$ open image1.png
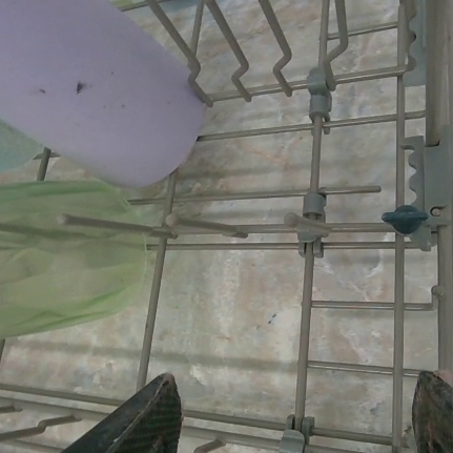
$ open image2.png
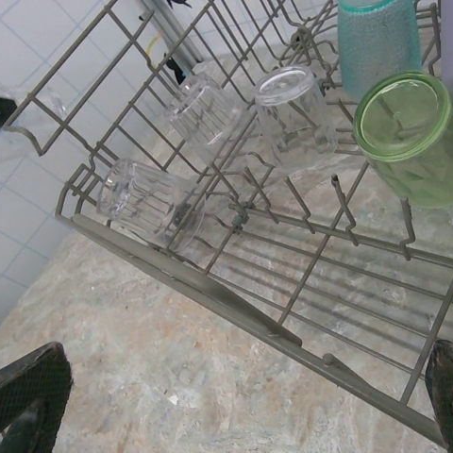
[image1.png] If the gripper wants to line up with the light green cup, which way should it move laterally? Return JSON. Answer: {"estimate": "left"}
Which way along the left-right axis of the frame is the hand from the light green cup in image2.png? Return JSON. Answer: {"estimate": "left"}
